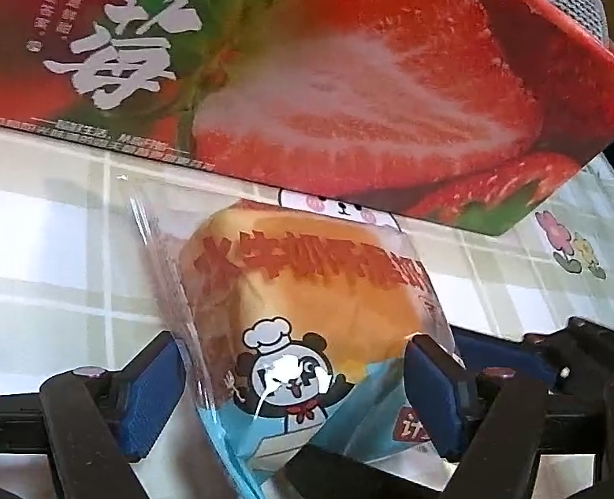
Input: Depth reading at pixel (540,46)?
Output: In camera coordinates, pixel (540,46) has a depth of 18.7 centimetres.
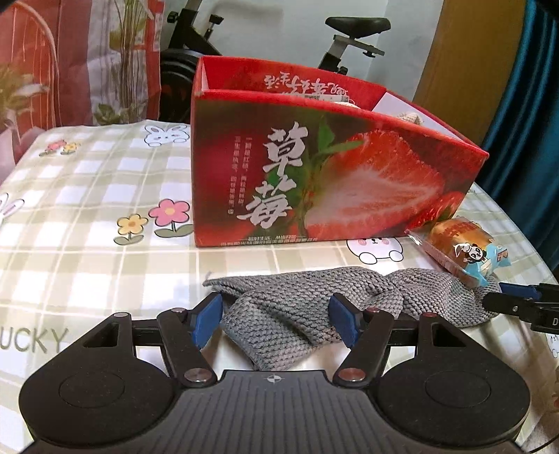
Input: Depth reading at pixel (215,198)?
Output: In camera coordinates, pixel (215,198) has a depth of 18.3 centimetres.
